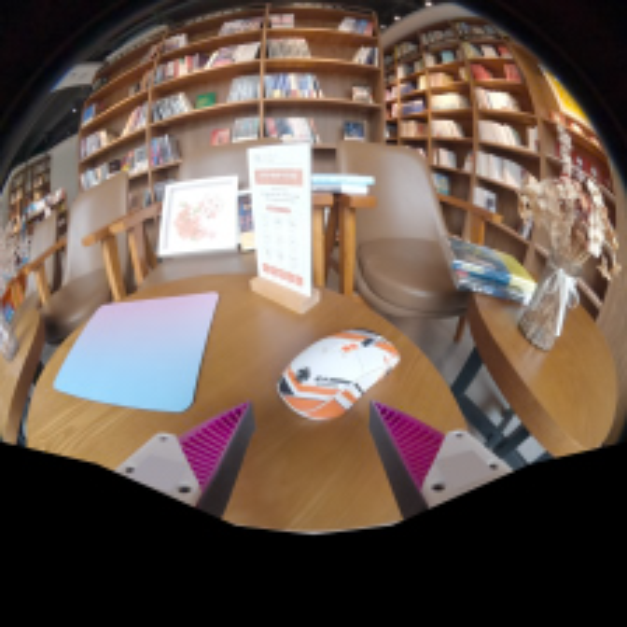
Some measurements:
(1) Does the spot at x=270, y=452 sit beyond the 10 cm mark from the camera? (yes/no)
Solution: Yes
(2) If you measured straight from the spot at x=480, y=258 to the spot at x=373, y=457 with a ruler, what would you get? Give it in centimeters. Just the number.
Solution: 43
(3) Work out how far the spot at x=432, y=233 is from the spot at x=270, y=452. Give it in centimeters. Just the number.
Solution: 102
